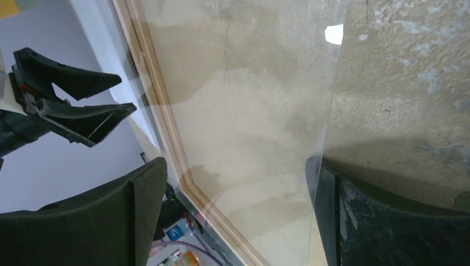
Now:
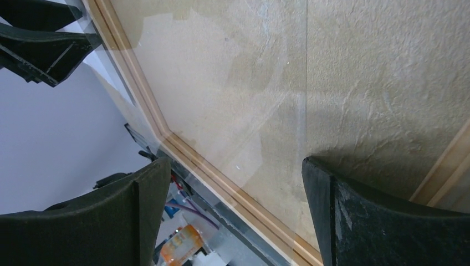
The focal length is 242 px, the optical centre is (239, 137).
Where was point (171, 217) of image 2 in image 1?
[172, 242]
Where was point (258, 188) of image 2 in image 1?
[271, 256]
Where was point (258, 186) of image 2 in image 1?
[271, 255]
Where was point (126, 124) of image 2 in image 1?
[142, 153]
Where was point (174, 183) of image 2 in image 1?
[185, 219]
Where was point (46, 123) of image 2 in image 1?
[72, 150]
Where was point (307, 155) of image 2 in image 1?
moved
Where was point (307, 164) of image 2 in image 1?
on the gripper
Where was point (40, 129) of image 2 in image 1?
[66, 155]
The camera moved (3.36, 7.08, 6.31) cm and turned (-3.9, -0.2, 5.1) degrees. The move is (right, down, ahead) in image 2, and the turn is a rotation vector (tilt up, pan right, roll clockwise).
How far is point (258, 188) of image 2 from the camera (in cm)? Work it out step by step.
Match in image 1: (271, 256)
Lens distortion: small
With the camera's turn undone = (271, 256) rotated by (3.9, 0.2, -5.1) degrees = (280, 233)
Parallax in y = 233 - 188 = 45 px
Pixels from centre = 233 - 137 = 96 px
Depth = (focal length * move down - pixels from centre * move ahead) / parallax = (242 * 7.08 - 96 * 6.31) / 45 = (1713.36 - 605.76) / 45 = 1107.6 / 45 = 24.6 cm
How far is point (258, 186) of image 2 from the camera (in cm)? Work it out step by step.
Match in image 1: (271, 255)
Lens distortion: small
With the camera's turn undone = (271, 255) rotated by (3.9, 0.2, -5.1) degrees = (280, 232)
Parallax in y = 232 - 186 = 46 px
Pixels from centre = 232 - 137 = 95 px
Depth = (focal length * move down - pixels from centre * move ahead) / parallax = (242 * 7.08 - 95 * 6.31) / 46 = (1713.36 - 599.45) / 46 = 1113.91 / 46 = 24.2 cm
